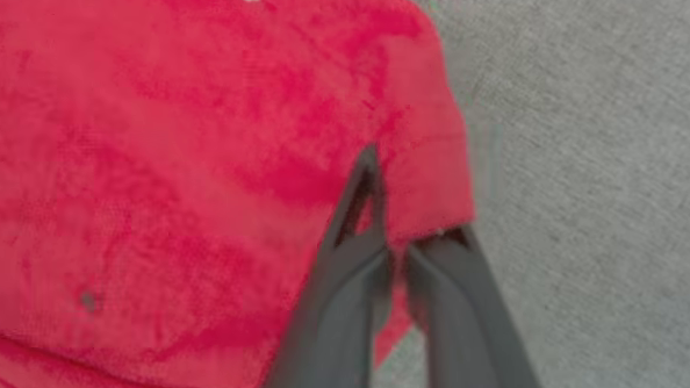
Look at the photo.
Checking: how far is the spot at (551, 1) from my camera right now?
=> Approximately 6.7 in
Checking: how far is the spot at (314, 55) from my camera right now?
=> Approximately 6.7 in
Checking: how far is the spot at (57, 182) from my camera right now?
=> Approximately 7.2 in
